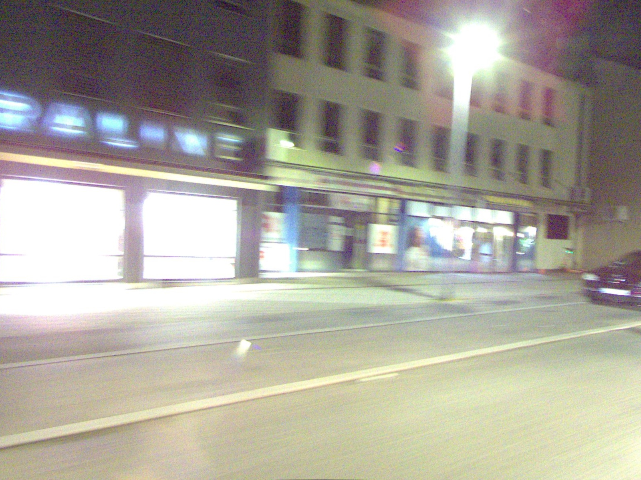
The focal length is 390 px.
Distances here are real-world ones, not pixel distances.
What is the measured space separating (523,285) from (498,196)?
4956 mm

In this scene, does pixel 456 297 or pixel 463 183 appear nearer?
pixel 456 297

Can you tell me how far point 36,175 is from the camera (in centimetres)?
884

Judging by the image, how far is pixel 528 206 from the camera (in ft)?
63.7

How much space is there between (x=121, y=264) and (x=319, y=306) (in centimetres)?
527

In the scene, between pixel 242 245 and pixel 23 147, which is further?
pixel 242 245

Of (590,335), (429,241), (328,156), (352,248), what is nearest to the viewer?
(590,335)

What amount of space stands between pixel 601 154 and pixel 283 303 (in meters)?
20.7

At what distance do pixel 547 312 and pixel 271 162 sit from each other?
8.14 m

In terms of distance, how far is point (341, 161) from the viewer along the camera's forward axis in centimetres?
1456

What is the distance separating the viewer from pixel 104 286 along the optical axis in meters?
9.72

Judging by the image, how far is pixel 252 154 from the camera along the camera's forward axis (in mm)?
11483

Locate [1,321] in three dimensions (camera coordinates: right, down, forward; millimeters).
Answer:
(-4949, 1209, 6162)

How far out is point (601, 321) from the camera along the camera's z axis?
25.4ft

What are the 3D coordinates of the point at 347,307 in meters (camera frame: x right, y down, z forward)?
(0.56, 1.33, 8.13)

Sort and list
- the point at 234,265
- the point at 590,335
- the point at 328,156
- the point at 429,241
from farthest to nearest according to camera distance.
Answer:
the point at 429,241 > the point at 328,156 > the point at 234,265 > the point at 590,335

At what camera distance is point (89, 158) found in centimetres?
875

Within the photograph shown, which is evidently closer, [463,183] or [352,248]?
[463,183]

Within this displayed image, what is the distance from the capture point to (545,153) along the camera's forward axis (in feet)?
66.6

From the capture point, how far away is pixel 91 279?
9627mm

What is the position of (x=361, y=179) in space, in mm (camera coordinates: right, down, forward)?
(1522, -2202, 14807)

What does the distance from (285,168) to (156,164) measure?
4876 millimetres

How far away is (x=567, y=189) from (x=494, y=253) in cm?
619
